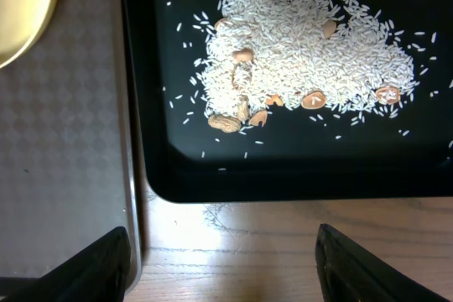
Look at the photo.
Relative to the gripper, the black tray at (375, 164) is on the right.
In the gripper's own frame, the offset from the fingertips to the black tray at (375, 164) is 0.138 m to the right, 0.039 m down and 0.141 m forward.
